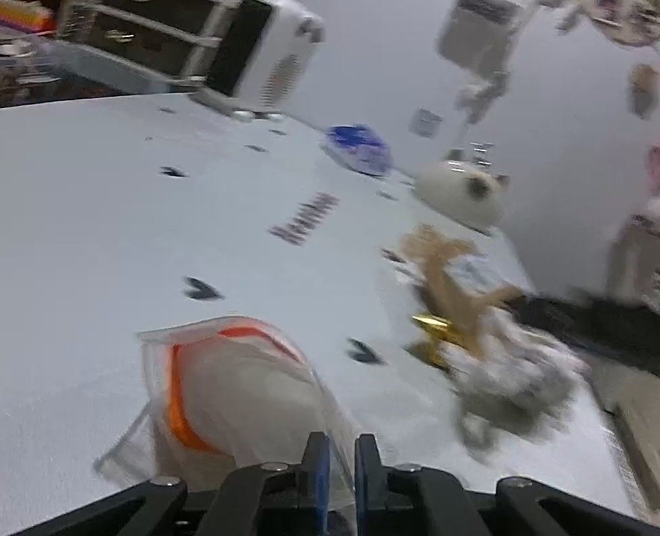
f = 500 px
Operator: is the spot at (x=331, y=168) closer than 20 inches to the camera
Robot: Nope
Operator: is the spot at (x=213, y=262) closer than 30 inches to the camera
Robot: Yep
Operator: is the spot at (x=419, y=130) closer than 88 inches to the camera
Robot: Yep
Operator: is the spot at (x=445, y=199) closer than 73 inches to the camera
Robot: Yep
